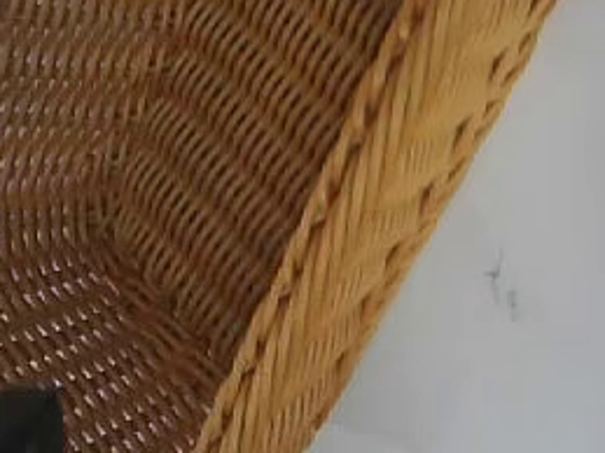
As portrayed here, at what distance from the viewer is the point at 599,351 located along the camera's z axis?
319mm

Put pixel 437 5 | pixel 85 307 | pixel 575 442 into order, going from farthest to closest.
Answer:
1. pixel 85 307
2. pixel 575 442
3. pixel 437 5

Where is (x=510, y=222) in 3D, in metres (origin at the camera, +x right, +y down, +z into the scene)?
(0.059, -0.001, 0.337)

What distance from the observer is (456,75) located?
0.906ft

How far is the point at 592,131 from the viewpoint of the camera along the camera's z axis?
1.034 feet

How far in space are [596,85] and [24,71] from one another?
18.6cm

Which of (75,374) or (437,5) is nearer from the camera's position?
(437,5)

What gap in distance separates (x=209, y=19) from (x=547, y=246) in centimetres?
14.7

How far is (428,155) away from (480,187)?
0.052 meters

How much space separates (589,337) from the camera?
321 millimetres

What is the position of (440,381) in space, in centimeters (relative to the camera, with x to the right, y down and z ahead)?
(4.1, 4.7, 35.9)

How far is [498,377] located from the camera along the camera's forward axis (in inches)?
13.56

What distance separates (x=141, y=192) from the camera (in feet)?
1.410

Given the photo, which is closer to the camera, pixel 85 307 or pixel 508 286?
pixel 508 286

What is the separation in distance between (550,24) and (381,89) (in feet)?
0.265

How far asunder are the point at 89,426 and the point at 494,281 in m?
0.139

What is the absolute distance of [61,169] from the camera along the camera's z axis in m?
0.424

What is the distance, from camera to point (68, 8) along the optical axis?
0.391m

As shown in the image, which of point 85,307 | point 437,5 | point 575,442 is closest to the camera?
point 437,5

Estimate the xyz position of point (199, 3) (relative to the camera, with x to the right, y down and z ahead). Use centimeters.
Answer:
(-3.4, -7.5, 40.8)

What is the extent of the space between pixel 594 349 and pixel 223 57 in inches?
6.41

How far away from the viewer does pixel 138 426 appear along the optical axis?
400 mm

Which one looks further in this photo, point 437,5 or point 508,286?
point 508,286
